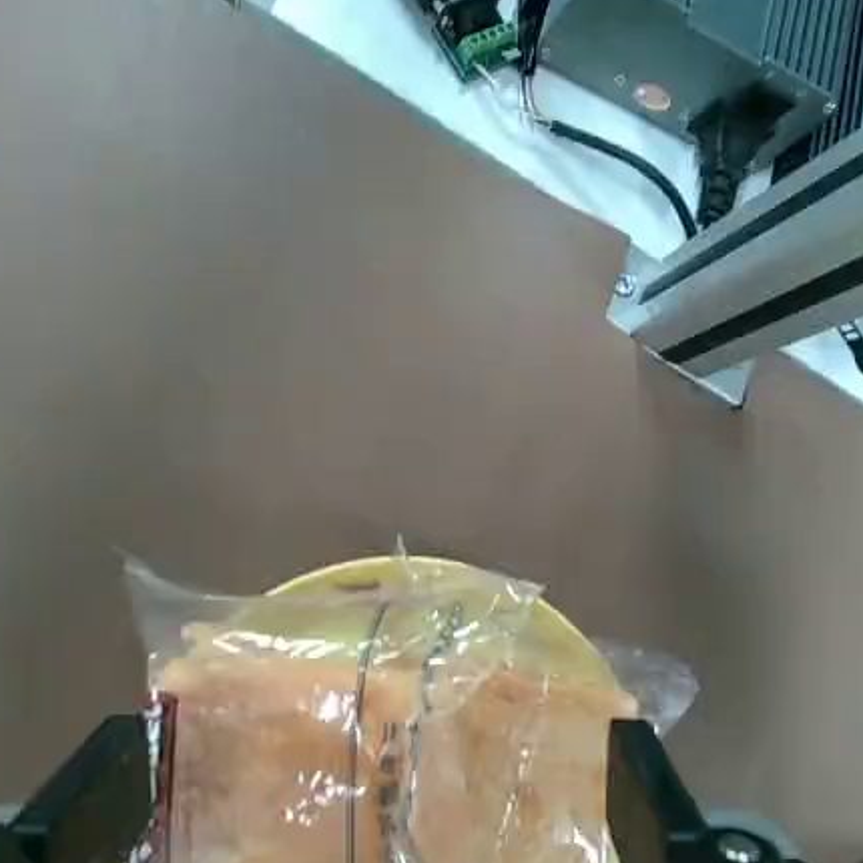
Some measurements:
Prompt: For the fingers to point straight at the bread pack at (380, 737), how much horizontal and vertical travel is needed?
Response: left: 0.2cm / down: 1.3cm

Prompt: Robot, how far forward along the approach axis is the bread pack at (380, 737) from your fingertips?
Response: 2.3cm

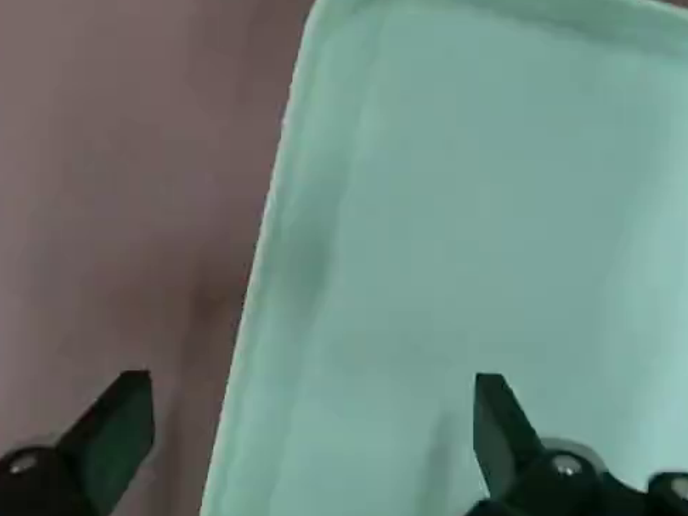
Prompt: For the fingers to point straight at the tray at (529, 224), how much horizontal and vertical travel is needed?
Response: right: 6.9cm / up: 4.0cm

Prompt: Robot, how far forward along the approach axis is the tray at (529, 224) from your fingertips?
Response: 3.3cm

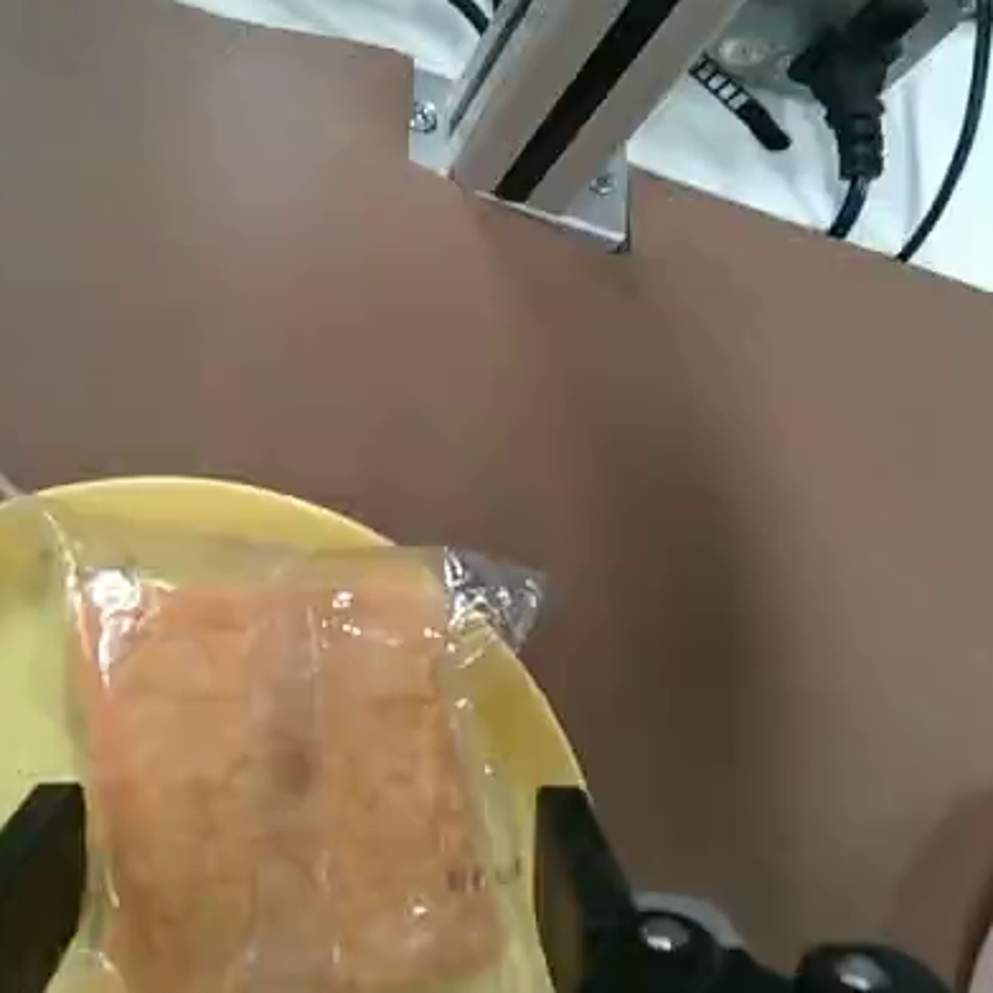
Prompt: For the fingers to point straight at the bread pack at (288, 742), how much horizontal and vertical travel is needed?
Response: left: 0.6cm / up: 0.6cm

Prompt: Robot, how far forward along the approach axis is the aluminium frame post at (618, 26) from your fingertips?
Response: 9.6cm

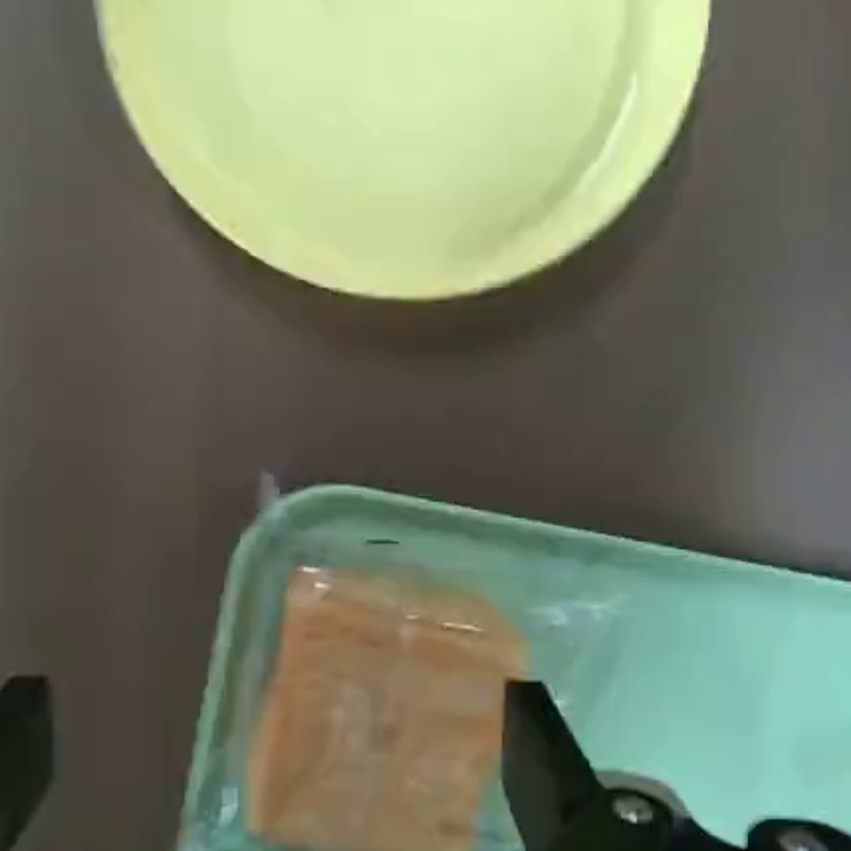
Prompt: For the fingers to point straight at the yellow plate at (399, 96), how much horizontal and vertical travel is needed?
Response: right: 3.1cm / up: 14.9cm

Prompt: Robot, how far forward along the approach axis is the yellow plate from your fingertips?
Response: 11.2cm

